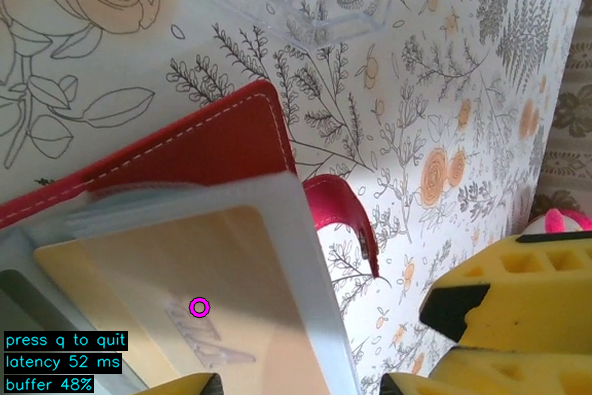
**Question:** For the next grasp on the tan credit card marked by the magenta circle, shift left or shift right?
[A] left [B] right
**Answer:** A

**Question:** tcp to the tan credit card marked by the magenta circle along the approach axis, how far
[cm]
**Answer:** 1.4 cm

